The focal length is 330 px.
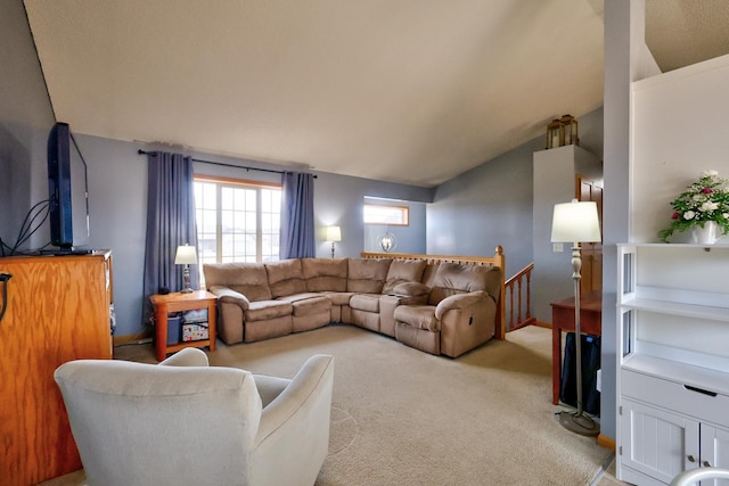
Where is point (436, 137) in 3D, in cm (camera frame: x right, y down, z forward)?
(111, -163, 504)

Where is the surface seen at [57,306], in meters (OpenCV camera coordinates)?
(-1.55, 0.32, 1.65)

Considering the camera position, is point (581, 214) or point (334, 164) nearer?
point (581, 214)

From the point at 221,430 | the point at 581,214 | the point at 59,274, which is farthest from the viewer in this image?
the point at 581,214

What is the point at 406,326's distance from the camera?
3701mm

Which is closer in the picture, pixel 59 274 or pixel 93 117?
pixel 59 274

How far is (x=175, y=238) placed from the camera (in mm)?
4027

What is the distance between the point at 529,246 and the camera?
5707mm

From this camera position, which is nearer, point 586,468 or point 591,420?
point 586,468

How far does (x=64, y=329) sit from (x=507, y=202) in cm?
608

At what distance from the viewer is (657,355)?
1.82 m

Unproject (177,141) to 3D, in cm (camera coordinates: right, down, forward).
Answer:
(-229, -124, 402)

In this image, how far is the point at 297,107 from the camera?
3.77 meters

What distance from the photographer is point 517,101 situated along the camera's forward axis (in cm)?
445

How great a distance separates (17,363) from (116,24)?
7.83ft

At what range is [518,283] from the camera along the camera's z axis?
5.04 meters

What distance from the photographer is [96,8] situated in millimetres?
2312

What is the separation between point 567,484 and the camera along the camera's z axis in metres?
1.64

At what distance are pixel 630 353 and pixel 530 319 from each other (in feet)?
10.8

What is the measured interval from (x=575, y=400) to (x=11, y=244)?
3862 mm

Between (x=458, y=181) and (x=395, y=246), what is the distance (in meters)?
1.93

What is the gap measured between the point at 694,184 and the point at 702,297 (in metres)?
0.59

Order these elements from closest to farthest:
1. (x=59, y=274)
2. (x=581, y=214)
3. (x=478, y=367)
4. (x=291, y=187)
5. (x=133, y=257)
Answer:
(x=59, y=274), (x=581, y=214), (x=478, y=367), (x=133, y=257), (x=291, y=187)
